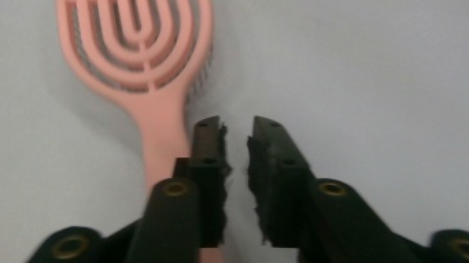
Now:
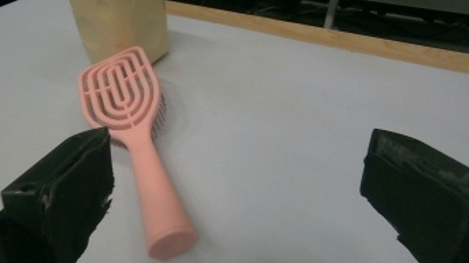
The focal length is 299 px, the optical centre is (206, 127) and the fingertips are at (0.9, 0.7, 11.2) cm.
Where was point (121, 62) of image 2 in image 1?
out of view
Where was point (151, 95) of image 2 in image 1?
[194, 31]
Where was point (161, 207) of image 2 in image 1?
out of view
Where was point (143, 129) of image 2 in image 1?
[170, 99]
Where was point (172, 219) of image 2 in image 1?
out of view
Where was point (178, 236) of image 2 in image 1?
out of view
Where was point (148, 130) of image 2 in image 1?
[180, 104]
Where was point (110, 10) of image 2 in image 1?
out of view
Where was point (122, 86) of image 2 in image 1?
out of view
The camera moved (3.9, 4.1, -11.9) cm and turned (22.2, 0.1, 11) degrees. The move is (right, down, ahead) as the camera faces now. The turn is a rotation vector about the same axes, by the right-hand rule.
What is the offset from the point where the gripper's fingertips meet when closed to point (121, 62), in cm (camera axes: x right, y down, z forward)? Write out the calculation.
Same point in image 1: out of view, so can't triangulate
Estimated depth ~ 30.0 cm
Right of the camera = (x - centre x) * depth / focal length = (121 - 206) * 30.0 / 299 = -8.5 cm
Down from the camera = (y - centre y) * depth / focal length = (62 - 127) * 30.0 / 299 = -6.5 cm
Offset = (right, down, depth) - fingertips = (-8.5, -6.5, 30.0) - (0.9, 0.7, 11.2) = (-9.4, -7.2, 18.8) cm
Between the fingers? no
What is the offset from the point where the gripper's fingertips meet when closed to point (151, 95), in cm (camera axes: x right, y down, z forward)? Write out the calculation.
Same point in image 1: (194, 31)
Lens distortion: small
Without the rotation = (194, 31) rotated by (-22.2, -0.1, -11) degrees = (188, 153)
Shift in y = 153 - 95 = 58 px
Pixels from centre = 153 - 127 = 26 px
Depth = (focal length * move down - pixels from centre * move ahead) / shift = (299 * 4.1 - 26 * (-11.9)) / 58 = (1225.9 - (-309.4)) / 58 = 1535.3 / 58 = 26.5 cm
Right of the camera = (x - centre x) * depth / focal length = (151 - 206) * 26.5 / 299 = -4.9 cm
Down from the camera = (y - centre y) * depth / focal length = (95 - 127) * 26.5 / 299 = -2.8 cm
Offset = (right, down, depth) - fingertips = (-4.9, -2.8, 26.5) - (0.9, 0.7, 11.2) = (-5.8, -3.5, 15.3) cm
Between the fingers? no
